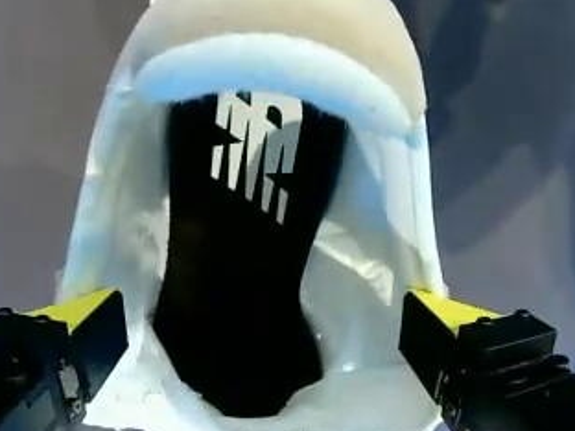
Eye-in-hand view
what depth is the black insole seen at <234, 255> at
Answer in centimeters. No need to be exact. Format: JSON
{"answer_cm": 15}
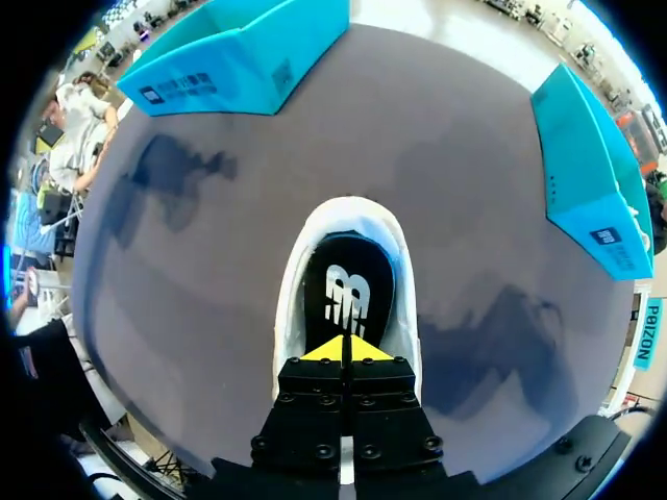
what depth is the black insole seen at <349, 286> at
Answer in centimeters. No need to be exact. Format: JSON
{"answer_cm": 14}
